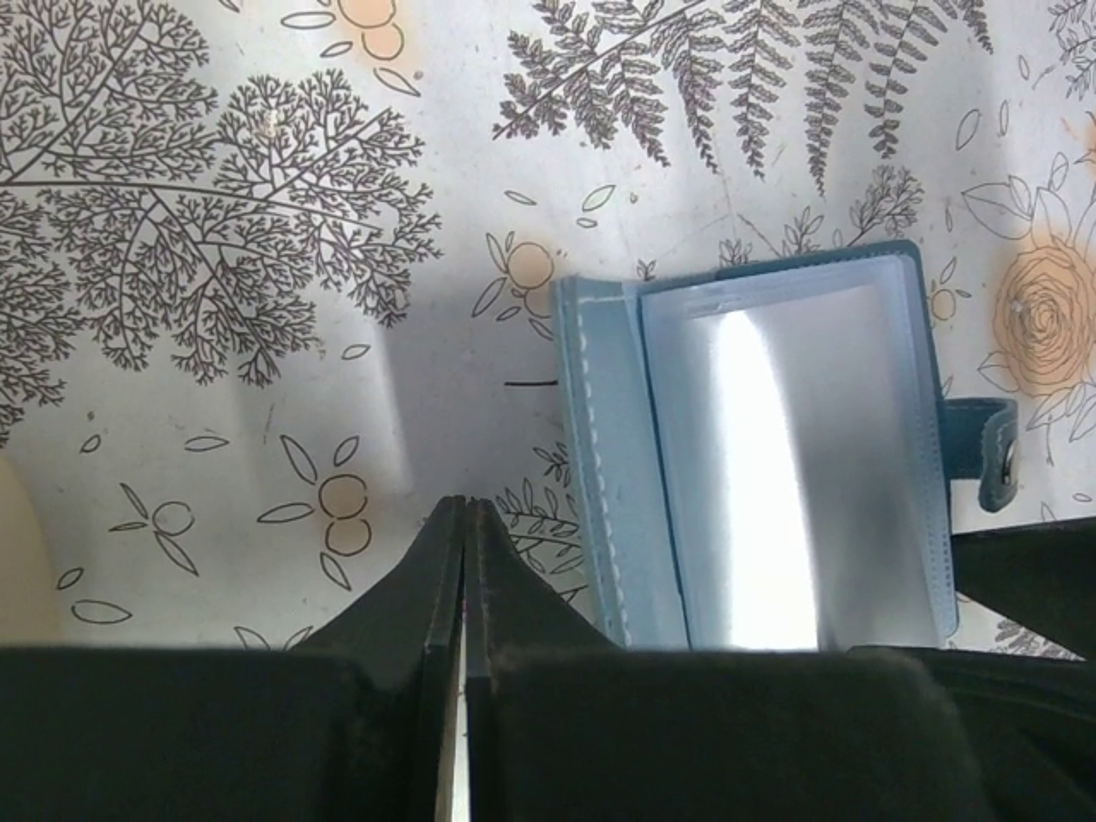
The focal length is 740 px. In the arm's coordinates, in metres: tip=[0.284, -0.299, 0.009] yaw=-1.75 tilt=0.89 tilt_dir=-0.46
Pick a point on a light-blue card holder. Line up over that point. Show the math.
Light-blue card holder: at (774, 444)
Where the gripper would land: (462, 509)
Gap right in the picture ≈ 0.064 m
Gap up in the picture ≈ 0.014 m
Picture right, in the arm's axes = (cos(yaw), sin(yaw)) = (cos(-1.75), sin(-1.75)) = (-0.178, -0.984)
Picture up, in the arm's axes = (-sin(yaw), cos(yaw)) = (0.984, -0.178)
Move = gap right · picture right + gap up · picture up = 0.064 · (-0.178, -0.984) + 0.014 · (0.984, -0.178) = (0.002, -0.065) m
Target = tip + move = (0.284, -0.299) + (0.002, -0.065) = (0.286, -0.364) m
Length of the move = √(0.002² + (-0.065)²) = 0.065 m
Lined up already (within 0.02 m)? 0.065 ≥ 0.02, so no
